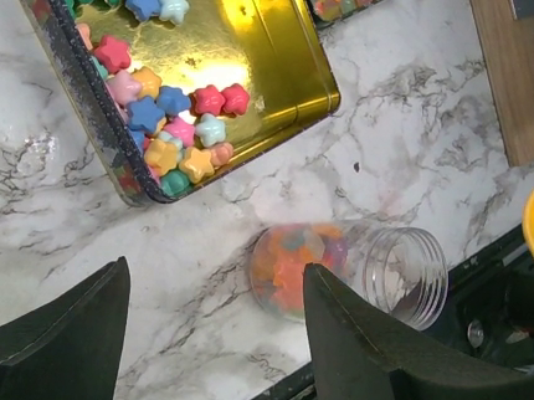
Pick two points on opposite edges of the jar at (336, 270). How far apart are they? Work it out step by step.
Real span ≈ 13.5 cm
Edges: (250, 264), (448, 280)
Apparent span = √((448 - 250)² + (280 - 264)²) = 199 px
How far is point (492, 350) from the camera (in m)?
0.549
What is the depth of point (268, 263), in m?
0.346
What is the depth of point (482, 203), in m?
0.561
